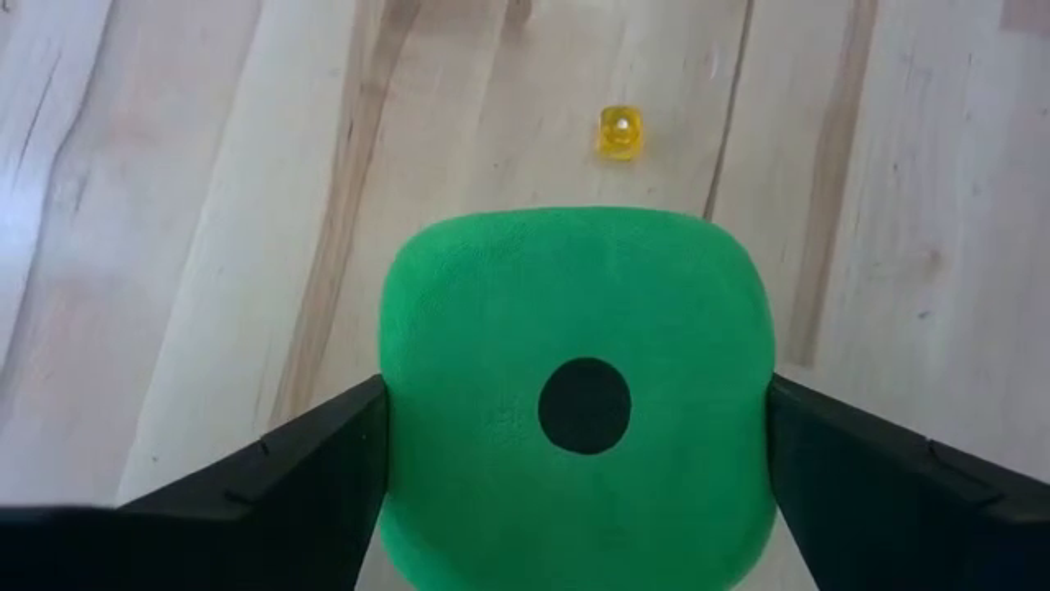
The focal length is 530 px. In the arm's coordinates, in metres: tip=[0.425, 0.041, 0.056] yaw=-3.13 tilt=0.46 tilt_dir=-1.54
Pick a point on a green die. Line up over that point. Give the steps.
Green die: pixel (578, 329)
Going straight down, the gripper lands at: (578, 392)
Gap right in the picture ≈ -0.001 m
Gap up in the picture ≈ 0.012 m
Picture right, in the arm's axes = (cos(yaw), sin(yaw)) = (cos(-3.13), sin(-3.13)) = (-1.000, -0.012)
Picture up, in the arm's axes = (-sin(yaw), cos(yaw)) = (0.012, -1.000)
Move = gap right · picture right + gap up · picture up = -0.001 · (-1.000, -0.012) + 0.012 · (0.012, -1.000) = (0.001, -0.012) m
Target = tip + move = (0.425, 0.041) + (0.001, -0.012) = (0.426, 0.029) m
Length of the move = √(0.001² + (-0.012)²) = 0.012 m
Lined up to begin with (within 0.02 m)? 0.012 < 0.02, so yes
